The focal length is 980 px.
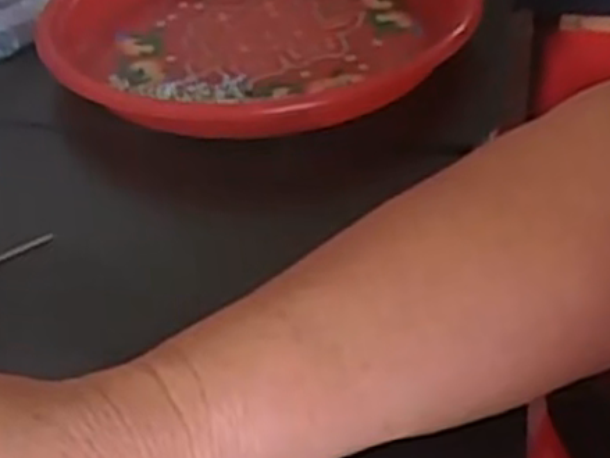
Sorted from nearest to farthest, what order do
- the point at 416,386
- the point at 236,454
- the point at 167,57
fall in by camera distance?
1. the point at 236,454
2. the point at 416,386
3. the point at 167,57

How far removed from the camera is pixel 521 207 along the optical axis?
0.322 metres

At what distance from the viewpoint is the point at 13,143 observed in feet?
1.658

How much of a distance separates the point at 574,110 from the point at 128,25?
311 mm

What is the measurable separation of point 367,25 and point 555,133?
22.4cm

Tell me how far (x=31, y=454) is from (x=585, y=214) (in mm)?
187

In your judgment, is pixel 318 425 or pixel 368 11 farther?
pixel 368 11

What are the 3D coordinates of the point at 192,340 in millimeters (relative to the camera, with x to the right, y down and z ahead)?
(-30, 30, 268)

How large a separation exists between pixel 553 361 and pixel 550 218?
0.045 m

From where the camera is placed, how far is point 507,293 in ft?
0.979

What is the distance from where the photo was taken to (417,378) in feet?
0.946

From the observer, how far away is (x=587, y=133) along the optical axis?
34.8cm

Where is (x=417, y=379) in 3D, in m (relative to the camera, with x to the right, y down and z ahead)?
(0.033, 0.043, 0.288)

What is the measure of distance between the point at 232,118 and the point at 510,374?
19.9cm

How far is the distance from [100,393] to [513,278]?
0.426 feet

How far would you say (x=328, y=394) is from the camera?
0.271 m

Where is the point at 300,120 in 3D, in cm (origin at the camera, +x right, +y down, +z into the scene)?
(-0.2, -5.2, 46.4)

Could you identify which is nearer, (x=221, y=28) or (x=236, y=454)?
(x=236, y=454)

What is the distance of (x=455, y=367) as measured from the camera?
0.963ft

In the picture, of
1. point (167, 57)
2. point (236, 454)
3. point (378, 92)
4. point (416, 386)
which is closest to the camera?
point (236, 454)

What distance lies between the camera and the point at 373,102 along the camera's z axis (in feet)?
1.542

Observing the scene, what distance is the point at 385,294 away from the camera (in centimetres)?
28.8
